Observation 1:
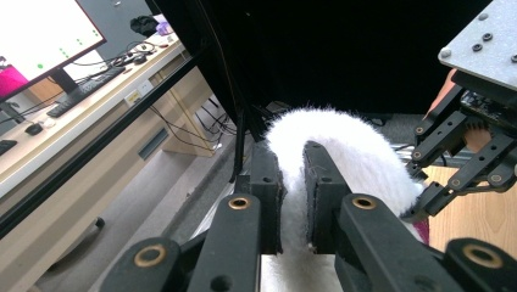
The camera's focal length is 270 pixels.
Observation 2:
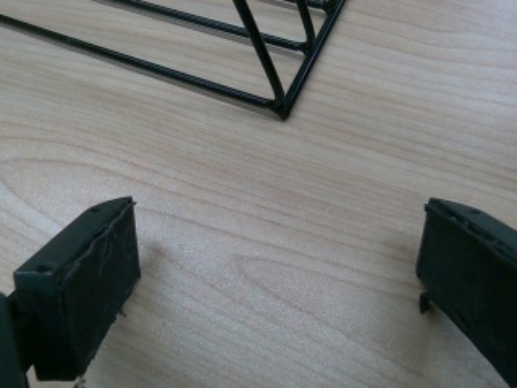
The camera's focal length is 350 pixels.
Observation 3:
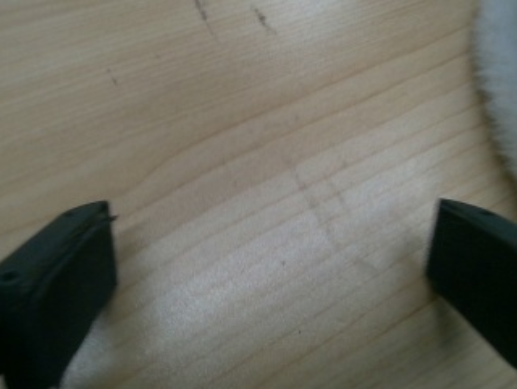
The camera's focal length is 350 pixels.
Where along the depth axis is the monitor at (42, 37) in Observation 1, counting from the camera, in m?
approx. 1.26 metres

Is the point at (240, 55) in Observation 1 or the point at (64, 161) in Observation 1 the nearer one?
the point at (64, 161) in Observation 1

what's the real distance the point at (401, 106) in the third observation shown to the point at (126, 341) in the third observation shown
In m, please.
approx. 0.15 metres

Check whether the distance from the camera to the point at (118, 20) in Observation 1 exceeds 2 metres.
yep

